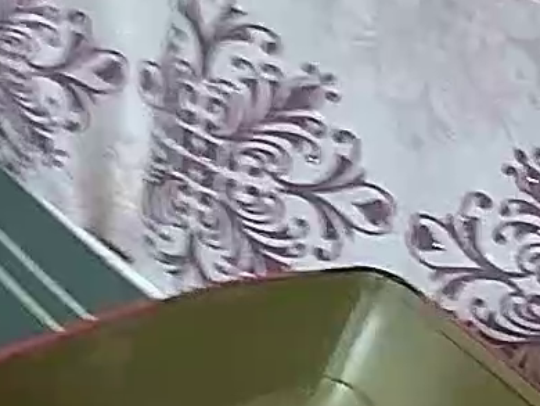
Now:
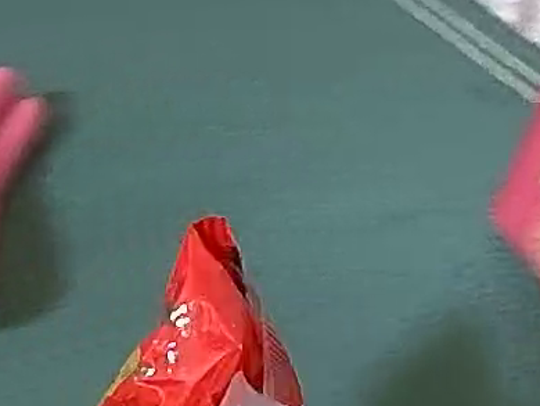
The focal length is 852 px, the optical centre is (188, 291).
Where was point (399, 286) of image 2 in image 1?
out of view
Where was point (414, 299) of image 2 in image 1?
out of view
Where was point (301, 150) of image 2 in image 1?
out of view
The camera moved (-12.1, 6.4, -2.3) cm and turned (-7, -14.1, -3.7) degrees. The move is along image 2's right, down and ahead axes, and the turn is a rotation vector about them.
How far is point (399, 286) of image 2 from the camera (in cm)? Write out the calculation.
Match in image 1: out of view, so can't triangulate
Estimated depth ≈ 26.8 cm
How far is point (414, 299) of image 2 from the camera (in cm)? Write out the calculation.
Match in image 1: out of view, so can't triangulate
Estimated depth ≈ 26.4 cm
